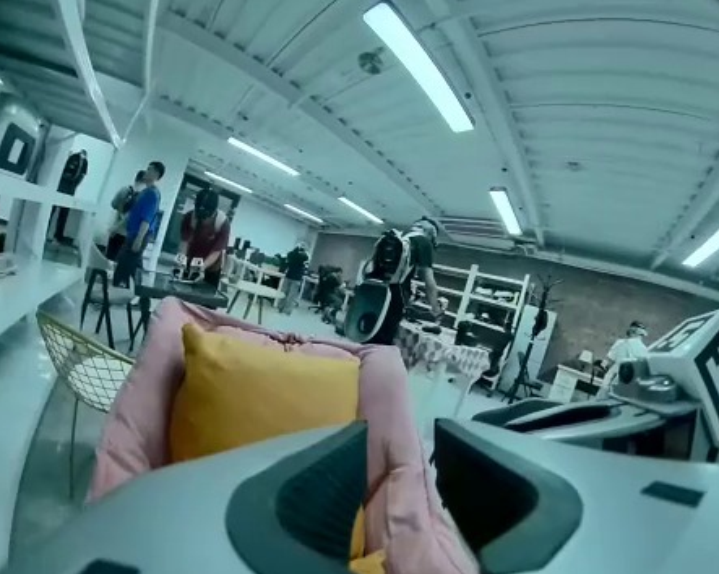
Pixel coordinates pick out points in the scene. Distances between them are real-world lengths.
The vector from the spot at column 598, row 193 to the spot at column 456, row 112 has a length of 204.6 centimeters.
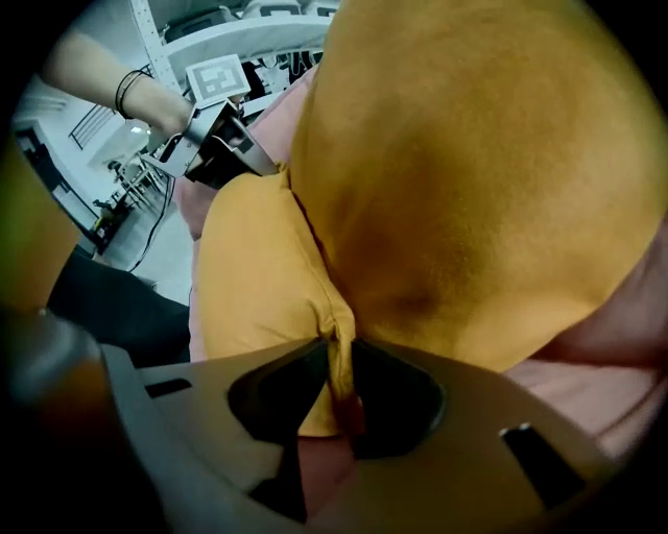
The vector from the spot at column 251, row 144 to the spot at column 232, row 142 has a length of 2.5 centimeters.
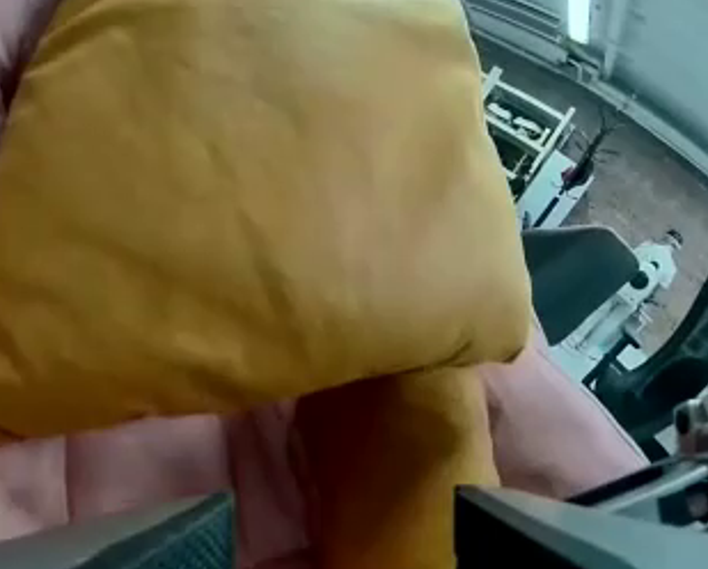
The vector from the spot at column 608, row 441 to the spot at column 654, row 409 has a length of 89.8 centimeters.
